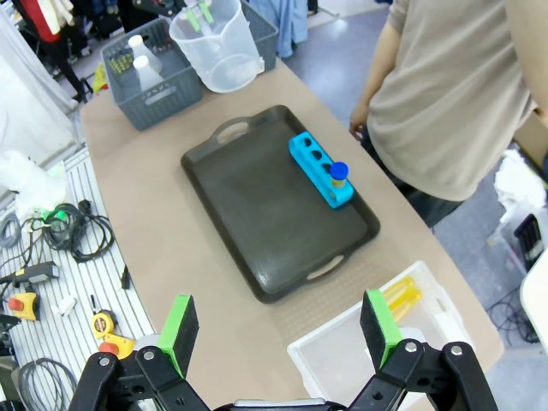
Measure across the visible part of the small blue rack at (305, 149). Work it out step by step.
Actual size ≈ 17.6 cm
Opposite edges: (296, 136), (346, 202)
Size in the image = √((346 − 296)² + (202 − 136)²) = 83 px
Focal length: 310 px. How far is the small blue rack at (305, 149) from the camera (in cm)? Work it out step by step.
Distance from the camera = focal length × actual size ÷ size in the image = 310 × 17.6 ÷ 83 = 65.7 cm
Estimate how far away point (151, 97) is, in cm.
67.6
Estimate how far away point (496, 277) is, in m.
1.39
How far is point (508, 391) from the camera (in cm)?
111.2
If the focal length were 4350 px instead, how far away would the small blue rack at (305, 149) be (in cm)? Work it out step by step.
Distance from the camera = focal length × actual size ÷ size in the image = 4350 × 17.6 ÷ 83 = 922.4 cm
